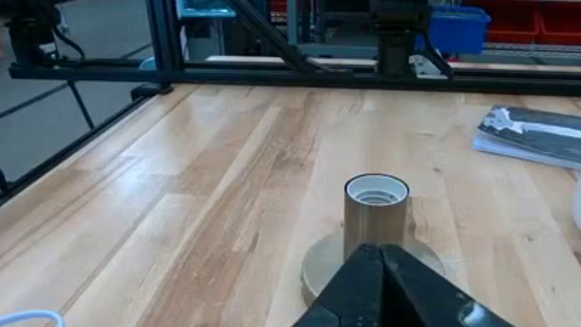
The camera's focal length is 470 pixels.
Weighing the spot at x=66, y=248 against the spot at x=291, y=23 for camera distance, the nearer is the spot at x=66, y=248.
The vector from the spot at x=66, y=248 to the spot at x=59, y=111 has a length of 281.3 centimeters.
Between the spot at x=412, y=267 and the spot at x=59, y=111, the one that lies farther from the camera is the spot at x=59, y=111.
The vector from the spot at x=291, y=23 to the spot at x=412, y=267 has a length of 274.7 centimeters.
